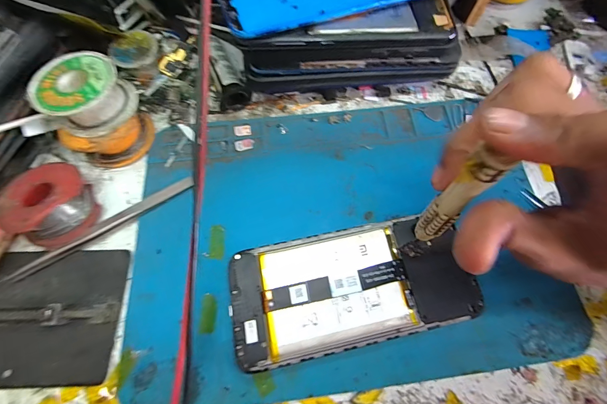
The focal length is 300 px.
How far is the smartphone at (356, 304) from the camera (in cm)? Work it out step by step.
Edges: (233, 338), (477, 282)
Actual size across the line of sight ~ 16.6 cm
Size in the image = sqrt((477 - 233)**2 + (338 - 282)**2) = 250 px
Depth = focal length * actual size / size in the image = 300 * 16.6 / 250 = 19.9 cm
